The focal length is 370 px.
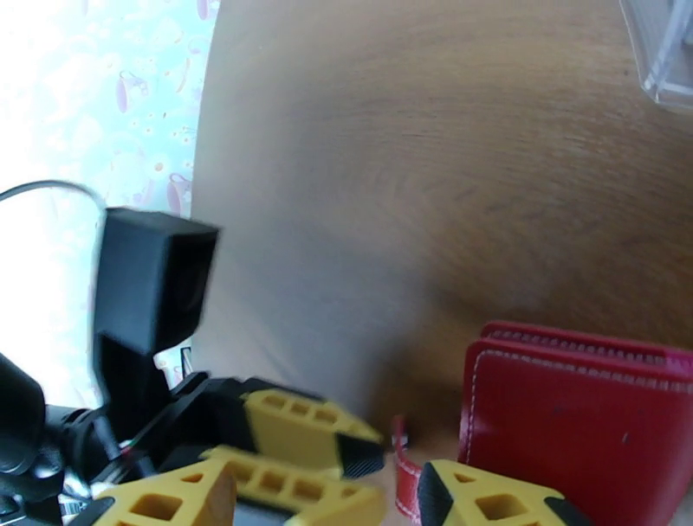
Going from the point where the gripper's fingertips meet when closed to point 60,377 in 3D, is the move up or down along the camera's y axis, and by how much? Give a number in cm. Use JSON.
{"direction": "down", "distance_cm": 10.3}

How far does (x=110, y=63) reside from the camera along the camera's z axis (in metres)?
0.346

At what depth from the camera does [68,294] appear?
16.75 inches

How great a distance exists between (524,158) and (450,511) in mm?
98

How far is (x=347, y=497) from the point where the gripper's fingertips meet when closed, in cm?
2.3

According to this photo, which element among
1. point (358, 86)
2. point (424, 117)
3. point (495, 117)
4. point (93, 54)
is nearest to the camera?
point (495, 117)

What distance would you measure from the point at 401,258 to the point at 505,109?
0.071 m

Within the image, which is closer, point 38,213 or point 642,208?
point 642,208

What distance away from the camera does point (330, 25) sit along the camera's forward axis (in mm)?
167

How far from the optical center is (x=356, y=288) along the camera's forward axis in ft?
0.556

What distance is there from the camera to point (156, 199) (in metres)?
0.462

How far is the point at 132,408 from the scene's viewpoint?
0.388 feet

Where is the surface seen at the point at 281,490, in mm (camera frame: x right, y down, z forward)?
(-18, 62, 96)

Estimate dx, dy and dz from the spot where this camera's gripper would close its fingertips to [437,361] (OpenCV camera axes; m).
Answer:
(0.033, -0.021, 0.042)

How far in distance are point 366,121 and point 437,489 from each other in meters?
0.145

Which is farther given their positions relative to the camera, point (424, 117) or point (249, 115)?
point (249, 115)

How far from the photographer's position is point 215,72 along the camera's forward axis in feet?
1.144

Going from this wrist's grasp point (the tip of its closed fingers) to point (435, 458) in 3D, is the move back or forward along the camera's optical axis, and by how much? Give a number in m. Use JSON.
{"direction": "forward", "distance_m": 0.045}

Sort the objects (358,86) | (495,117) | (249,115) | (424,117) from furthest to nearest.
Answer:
(249,115) > (358,86) > (424,117) > (495,117)

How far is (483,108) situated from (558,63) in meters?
0.033

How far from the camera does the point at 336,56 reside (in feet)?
0.546

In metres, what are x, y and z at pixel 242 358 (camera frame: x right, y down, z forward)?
(-0.089, 0.065, 0.316)

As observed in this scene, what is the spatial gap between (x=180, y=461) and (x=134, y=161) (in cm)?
46.2

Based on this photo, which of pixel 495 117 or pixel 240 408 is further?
pixel 240 408

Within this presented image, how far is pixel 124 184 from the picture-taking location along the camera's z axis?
0.426 m

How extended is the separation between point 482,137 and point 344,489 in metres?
0.122

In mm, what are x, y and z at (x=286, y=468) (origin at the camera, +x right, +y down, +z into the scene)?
(-18, 59, 106)
